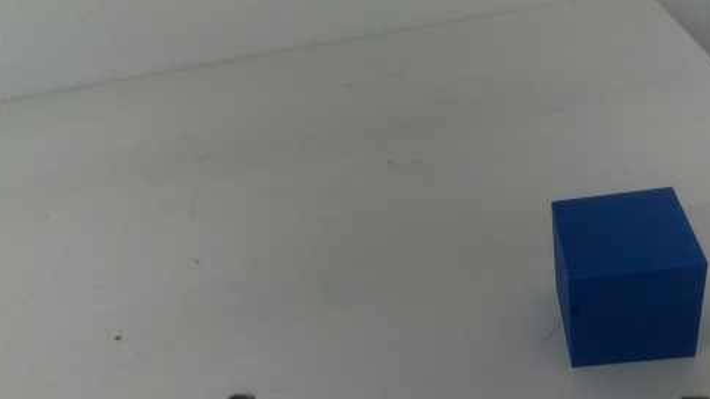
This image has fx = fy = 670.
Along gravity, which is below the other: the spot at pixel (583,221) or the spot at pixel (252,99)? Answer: spot at pixel (252,99)
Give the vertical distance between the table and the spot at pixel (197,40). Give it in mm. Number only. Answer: 22
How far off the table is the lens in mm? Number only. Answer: 220
